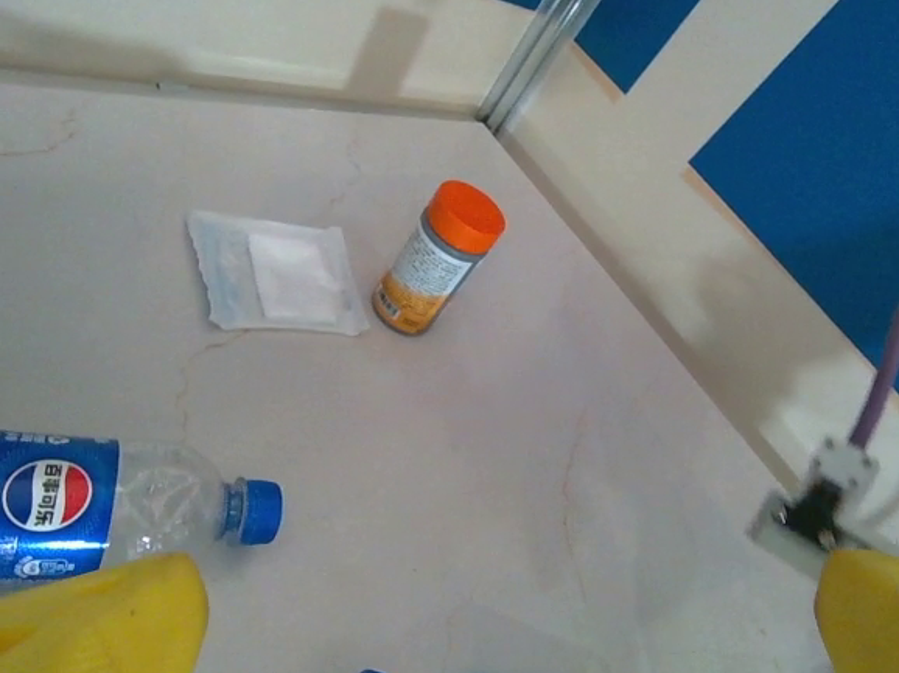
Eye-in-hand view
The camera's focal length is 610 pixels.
**Question:** State the lateral offset of the blue-capped bottle @ (94,505) with respect to the gripper tips.
**Answer:** left 15.5 cm

**Question:** What is the projected distance from the fingertips to the blue-capped bottle @ (94,505) along the approach direction?
**Answer:** 11.2 cm

